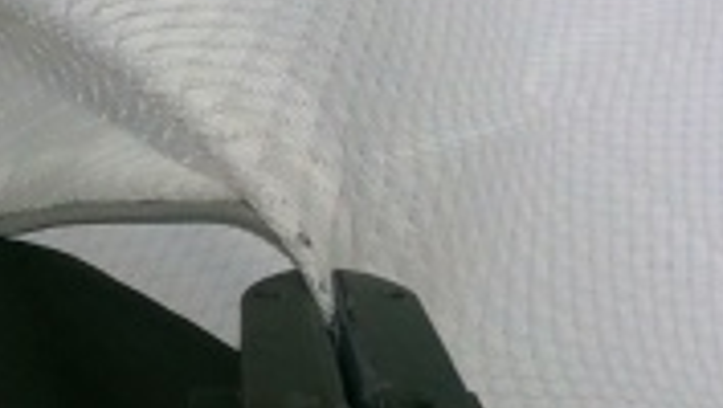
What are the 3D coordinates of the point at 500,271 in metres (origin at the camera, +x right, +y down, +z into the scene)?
(0.038, 0.019, 0.255)

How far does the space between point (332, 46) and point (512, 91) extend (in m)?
0.060

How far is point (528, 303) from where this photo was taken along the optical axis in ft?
0.820

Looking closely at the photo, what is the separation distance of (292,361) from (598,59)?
256 millimetres

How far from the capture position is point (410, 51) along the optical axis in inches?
11.96

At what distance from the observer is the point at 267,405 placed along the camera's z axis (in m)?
0.078

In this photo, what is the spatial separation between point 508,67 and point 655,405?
12.4 cm

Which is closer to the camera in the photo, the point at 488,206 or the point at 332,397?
the point at 332,397

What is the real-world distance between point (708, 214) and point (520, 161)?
5.8cm

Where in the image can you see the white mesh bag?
(651,148)

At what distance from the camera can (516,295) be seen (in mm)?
251

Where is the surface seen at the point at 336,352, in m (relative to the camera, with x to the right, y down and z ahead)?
(-0.003, 0.016, 0.097)

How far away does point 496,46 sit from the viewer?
0.314 meters

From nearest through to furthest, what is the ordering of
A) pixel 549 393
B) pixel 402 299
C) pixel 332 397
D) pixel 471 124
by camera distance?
pixel 332 397
pixel 402 299
pixel 549 393
pixel 471 124

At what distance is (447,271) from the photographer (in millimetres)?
251

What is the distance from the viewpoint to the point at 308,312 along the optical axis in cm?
10.2

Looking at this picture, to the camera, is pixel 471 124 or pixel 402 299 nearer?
pixel 402 299

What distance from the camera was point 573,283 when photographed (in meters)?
0.257
